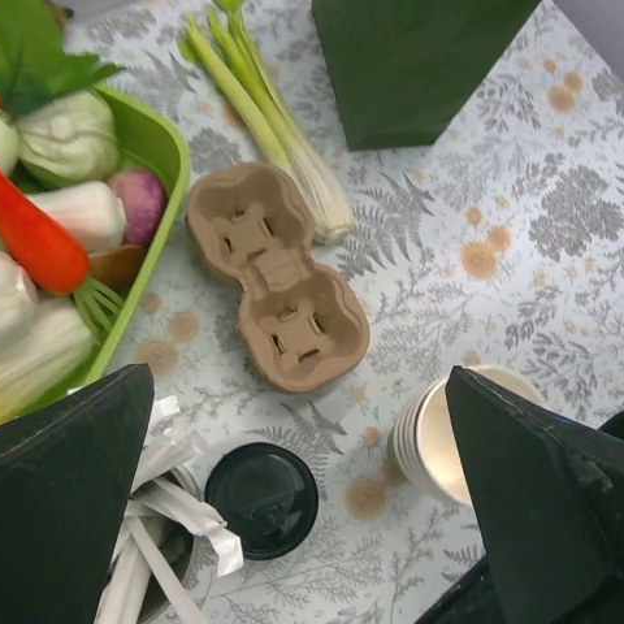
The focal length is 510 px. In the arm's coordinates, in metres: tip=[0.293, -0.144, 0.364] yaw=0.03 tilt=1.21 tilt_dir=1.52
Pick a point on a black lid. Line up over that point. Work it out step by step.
Black lid: pixel (260, 488)
Going straight down, the gripper lands at: (228, 449)
Error right in the picture ≈ 0.028 m
Error up in the picture ≈ -0.032 m
Picture right, in the arm's axes = (cos(yaw), sin(yaw)) = (cos(0.03), sin(0.03)) = (1.000, 0.030)
Picture up, in the arm's axes = (-sin(yaw), cos(yaw)) = (-0.030, 1.000)
Move = error right × picture right + error up × picture up = 0.028 × (1.000, 0.030) + (-0.032) × (-0.030, 1.000) = (0.029, -0.031) m
Goal = tip + move = (0.293, -0.144) + (0.029, -0.031) = (0.322, -0.175) m
Length of the move = √(0.029² + (-0.031)²) = 0.042 m
Lined up to begin with (within 0.02 m)? 0.042 ≥ 0.02, so no
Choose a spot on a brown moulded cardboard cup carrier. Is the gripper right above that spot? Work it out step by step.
Brown moulded cardboard cup carrier: pixel (304, 328)
Going straight down, the gripper lands at: (228, 449)
Error right in the picture ≈ 0.067 m
Error up in the picture ≈ 0.113 m
Picture right, in the arm's axes = (cos(yaw), sin(yaw)) = (cos(0.03), sin(0.03)) = (1.000, 0.030)
Picture up, in the arm's axes = (-sin(yaw), cos(yaw)) = (-0.030, 1.000)
Move = error right × picture right + error up × picture up = 0.067 × (1.000, 0.030) + 0.113 × (-0.030, 1.000) = (0.064, 0.115) m
Goal = tip + move = (0.293, -0.144) + (0.064, 0.115) = (0.357, -0.029) m
Length of the move = √(0.064² + 0.115²) = 0.132 m
Lined up (within 0.02 m)? 0.132 ≥ 0.02, so no
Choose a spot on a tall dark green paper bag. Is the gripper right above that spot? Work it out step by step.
Tall dark green paper bag: pixel (408, 61)
Going straight down, the gripper lands at: (228, 449)
Error right in the picture ≈ 0.136 m
Error up in the picture ≈ 0.330 m
Picture right, in the arm's axes = (cos(yaw), sin(yaw)) = (cos(0.03), sin(0.03)) = (1.000, 0.030)
Picture up, in the arm's axes = (-sin(yaw), cos(yaw)) = (-0.030, 1.000)
Move = error right × picture right + error up × picture up = 0.136 × (1.000, 0.030) + 0.330 × (-0.030, 1.000) = (0.126, 0.334) m
Goal = tip + move = (0.293, -0.144) + (0.126, 0.334) = (0.419, 0.190) m
Length of the move = √(0.126² + 0.334²) = 0.357 m
Lined up (within 0.02 m)? 0.357 ≥ 0.02, so no
